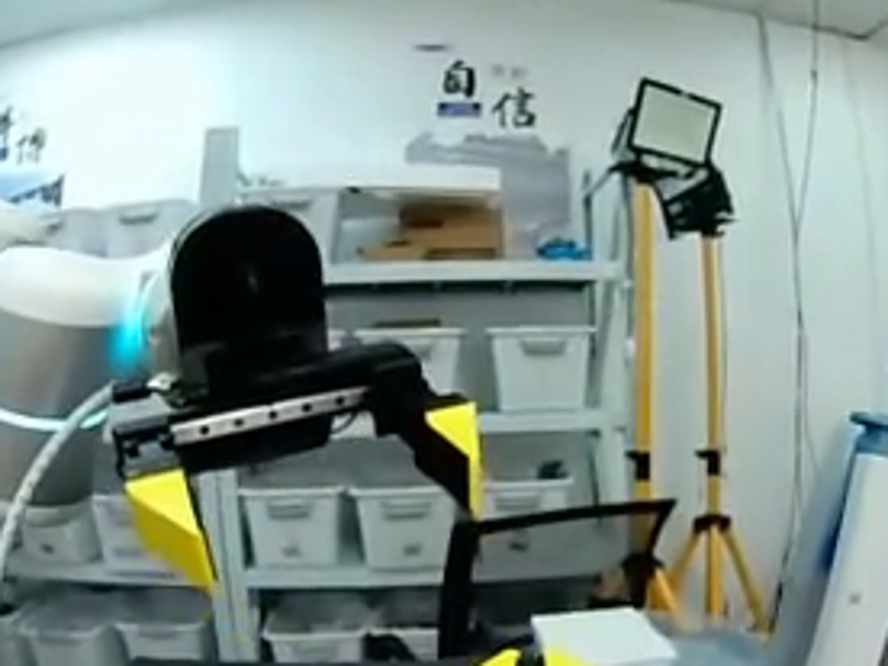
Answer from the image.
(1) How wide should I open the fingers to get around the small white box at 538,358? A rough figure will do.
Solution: 26 cm
